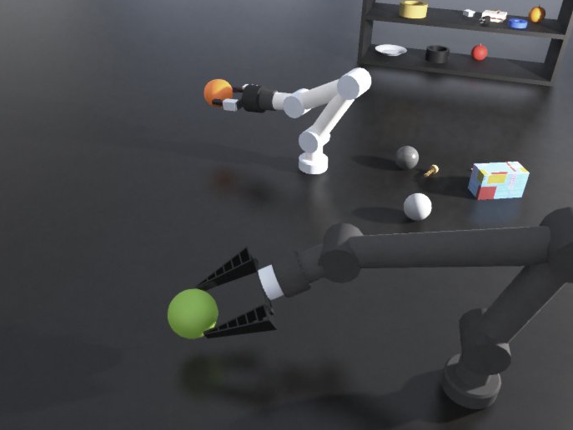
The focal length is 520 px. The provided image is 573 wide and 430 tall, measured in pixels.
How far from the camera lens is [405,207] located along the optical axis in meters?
1.245

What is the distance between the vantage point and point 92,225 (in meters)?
1.232

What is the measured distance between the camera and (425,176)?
1.428 m

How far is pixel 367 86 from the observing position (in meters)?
1.281

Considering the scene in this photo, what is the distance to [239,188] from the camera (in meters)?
1.379

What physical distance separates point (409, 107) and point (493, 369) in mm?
1261

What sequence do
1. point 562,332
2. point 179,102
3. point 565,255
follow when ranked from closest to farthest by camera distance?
point 565,255 → point 562,332 → point 179,102

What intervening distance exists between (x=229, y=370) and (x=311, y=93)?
2.521 feet

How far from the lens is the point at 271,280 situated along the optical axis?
2.782 ft

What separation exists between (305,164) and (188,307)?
0.690m

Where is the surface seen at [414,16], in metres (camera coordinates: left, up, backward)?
(-0.524, 0.816, -2.121)

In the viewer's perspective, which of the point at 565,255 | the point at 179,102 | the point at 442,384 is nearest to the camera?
the point at 565,255

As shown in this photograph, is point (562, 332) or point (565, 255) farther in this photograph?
point (562, 332)

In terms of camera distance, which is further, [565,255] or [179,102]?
[179,102]

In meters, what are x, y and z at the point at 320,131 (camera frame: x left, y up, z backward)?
(-0.091, 0.223, -1.376)

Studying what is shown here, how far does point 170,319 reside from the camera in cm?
85.5

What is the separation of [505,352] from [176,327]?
1.684 feet

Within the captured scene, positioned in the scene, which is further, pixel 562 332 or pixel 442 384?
pixel 562 332

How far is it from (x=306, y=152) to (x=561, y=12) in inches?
56.30

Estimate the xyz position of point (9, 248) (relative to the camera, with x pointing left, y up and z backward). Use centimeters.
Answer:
(60.8, -7.4, -115.5)

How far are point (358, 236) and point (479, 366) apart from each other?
273mm

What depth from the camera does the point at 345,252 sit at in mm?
818

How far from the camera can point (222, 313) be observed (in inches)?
39.18
